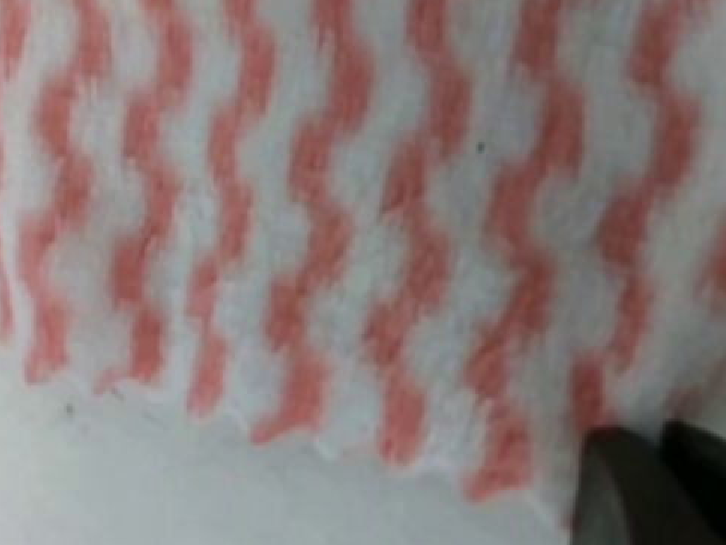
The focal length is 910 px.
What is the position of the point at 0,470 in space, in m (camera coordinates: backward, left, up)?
(-0.149, 0.061, -0.033)

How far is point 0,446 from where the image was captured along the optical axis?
0.15 meters

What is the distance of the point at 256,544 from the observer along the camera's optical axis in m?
0.14

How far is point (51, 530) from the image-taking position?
0.15 metres

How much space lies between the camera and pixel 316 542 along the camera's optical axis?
0.455 feet

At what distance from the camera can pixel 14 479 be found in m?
0.15

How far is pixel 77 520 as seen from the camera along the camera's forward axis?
0.15 m

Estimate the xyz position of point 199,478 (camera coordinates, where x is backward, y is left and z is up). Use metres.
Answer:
(-0.154, 0.028, -0.035)

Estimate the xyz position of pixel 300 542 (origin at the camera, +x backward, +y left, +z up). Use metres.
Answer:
(-0.140, 0.010, -0.042)

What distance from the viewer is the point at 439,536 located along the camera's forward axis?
0.13 meters

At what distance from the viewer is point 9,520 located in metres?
0.15

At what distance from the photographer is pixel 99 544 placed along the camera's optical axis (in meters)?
0.15
